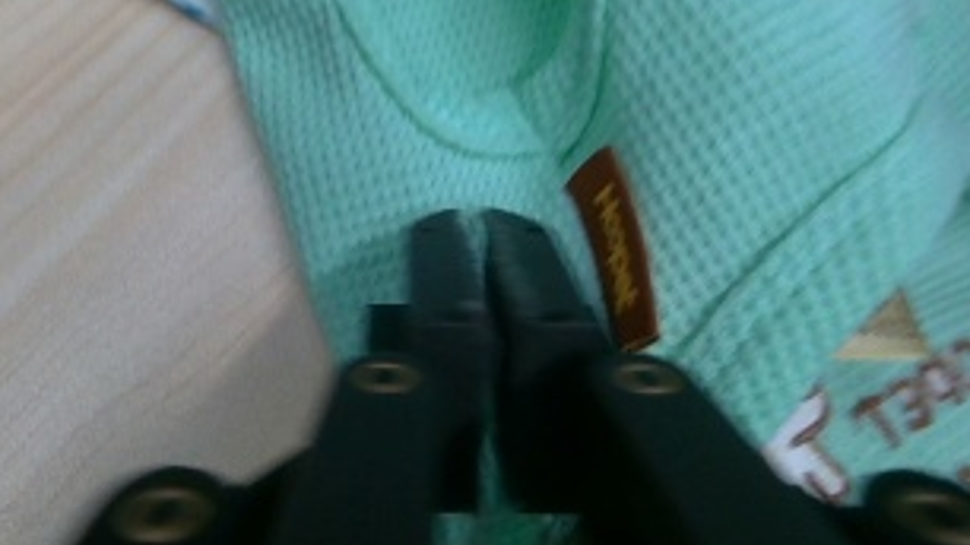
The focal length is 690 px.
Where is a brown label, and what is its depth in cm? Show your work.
Location: (616, 251)
Endpoints: (589, 161), (647, 342)
Size in pixels = sqrt((647 - 589)^2 + (342 - 161)^2) = 190 px
Real size ≈ 2.8 cm
Distance = focal length * real size / size in pixels = 690 * 2.8 / 190 = 10.2 cm
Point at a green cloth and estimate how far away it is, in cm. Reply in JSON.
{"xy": [721, 83], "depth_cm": 9.7}
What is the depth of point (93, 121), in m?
0.123
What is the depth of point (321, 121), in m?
0.104
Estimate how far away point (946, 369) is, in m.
0.103
